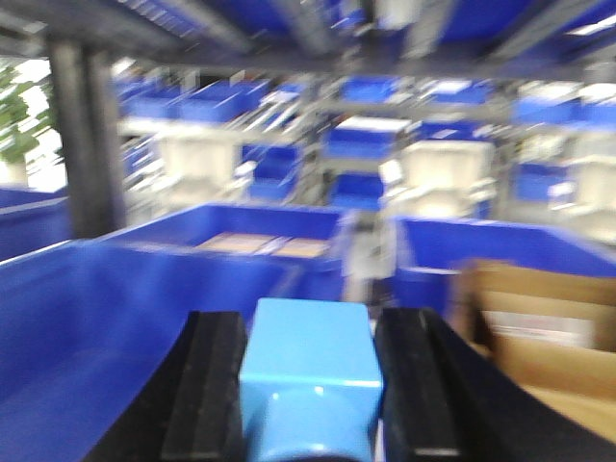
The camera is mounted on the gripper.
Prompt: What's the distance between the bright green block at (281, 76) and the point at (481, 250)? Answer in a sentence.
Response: I can't spot any bright green block.

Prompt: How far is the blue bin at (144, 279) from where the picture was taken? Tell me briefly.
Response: About 24.6 inches from the camera.

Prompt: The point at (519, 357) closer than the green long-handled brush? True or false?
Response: I don't see any green long-handled brush in this image.

